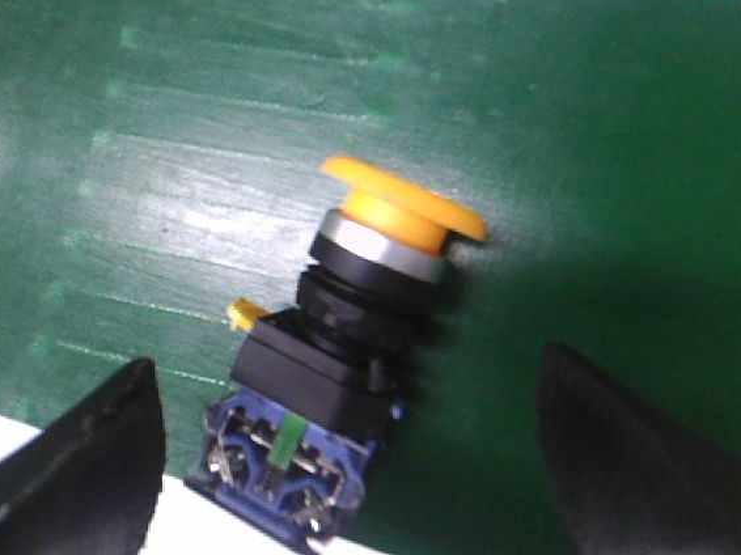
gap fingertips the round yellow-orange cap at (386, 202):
0.042 meters
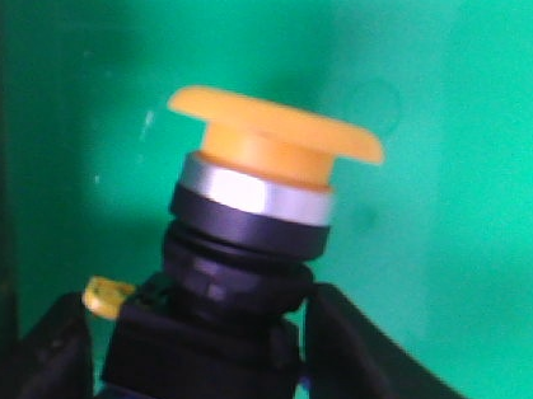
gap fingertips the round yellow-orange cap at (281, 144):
0.041 meters
